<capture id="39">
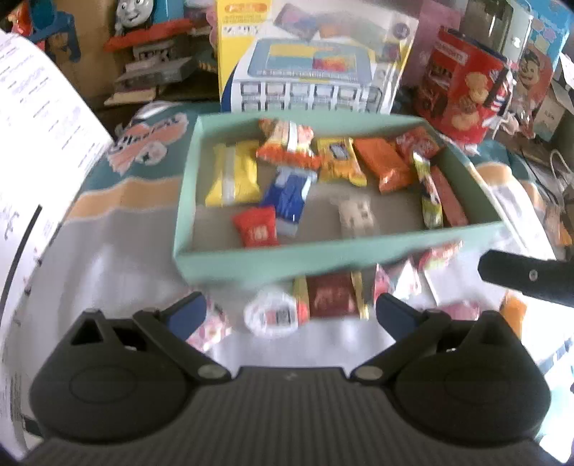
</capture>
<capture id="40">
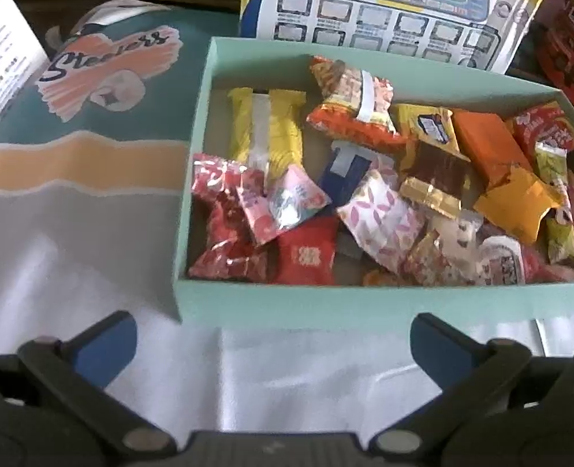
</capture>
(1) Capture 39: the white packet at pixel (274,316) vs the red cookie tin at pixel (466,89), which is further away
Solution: The red cookie tin, it's more distant.
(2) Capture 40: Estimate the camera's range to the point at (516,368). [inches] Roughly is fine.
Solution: I'd estimate 3 in.
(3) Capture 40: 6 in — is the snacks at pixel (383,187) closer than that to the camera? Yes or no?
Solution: no
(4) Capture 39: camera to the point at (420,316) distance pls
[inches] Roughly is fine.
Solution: It's roughly 4 in from the lens.
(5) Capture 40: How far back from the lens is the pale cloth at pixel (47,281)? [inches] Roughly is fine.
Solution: Estimated at 10 in.
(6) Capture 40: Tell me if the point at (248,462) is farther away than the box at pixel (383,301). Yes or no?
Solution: no
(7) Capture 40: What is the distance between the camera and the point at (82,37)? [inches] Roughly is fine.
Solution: Around 17 in.
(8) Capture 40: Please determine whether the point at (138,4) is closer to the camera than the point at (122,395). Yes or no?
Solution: no
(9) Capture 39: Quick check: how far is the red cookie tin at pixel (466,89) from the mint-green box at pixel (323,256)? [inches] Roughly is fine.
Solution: Best guess: 18 in.
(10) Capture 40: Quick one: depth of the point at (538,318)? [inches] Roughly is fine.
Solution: I'd estimate 11 in.
